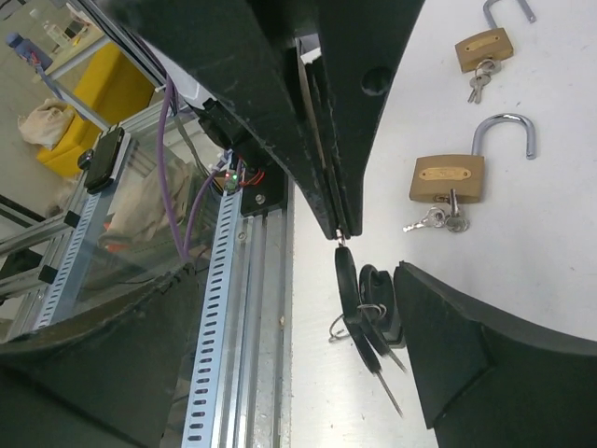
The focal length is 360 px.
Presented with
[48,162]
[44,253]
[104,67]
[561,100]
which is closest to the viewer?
[561,100]

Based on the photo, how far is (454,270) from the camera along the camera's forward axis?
12.91 inches

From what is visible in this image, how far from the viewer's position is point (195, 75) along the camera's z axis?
0.075 meters

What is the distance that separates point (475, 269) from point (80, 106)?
2.362 metres

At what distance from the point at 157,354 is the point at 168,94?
37.9cm

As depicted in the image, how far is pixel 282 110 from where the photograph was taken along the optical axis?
0.294 feet

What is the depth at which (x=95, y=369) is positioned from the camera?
7.5 centimetres

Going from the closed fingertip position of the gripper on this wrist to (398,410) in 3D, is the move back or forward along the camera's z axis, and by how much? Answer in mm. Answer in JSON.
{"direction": "forward", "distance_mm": 142}

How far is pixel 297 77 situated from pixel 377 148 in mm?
377

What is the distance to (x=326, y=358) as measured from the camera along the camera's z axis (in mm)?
342

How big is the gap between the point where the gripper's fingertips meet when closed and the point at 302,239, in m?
0.281

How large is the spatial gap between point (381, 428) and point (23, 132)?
9.091 feet

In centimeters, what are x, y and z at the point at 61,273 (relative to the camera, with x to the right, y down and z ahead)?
(-43.9, 8.7, 66.1)

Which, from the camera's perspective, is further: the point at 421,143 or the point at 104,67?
the point at 104,67

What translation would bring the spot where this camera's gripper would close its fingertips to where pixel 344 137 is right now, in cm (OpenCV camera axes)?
(1.4, -4.2, -4.9)

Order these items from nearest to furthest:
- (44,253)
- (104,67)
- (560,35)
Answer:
(560,35), (44,253), (104,67)

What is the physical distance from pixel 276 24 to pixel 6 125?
2894 millimetres

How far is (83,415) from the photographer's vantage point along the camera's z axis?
7.1cm

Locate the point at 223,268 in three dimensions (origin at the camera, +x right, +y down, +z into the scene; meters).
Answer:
(-0.099, 0.054, 0.471)

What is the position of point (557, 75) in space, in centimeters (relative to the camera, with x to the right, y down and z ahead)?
(27.3, -16.0, 38.1)

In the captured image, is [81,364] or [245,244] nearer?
[81,364]

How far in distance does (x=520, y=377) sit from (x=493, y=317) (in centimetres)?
2.5

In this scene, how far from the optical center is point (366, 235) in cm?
39.0

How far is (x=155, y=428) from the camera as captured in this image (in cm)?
10.6

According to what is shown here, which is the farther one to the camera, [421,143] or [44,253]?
[44,253]

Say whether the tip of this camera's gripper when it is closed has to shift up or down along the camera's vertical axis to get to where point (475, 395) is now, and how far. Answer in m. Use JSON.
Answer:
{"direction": "down", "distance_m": 0.021}

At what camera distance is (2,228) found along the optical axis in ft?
6.850
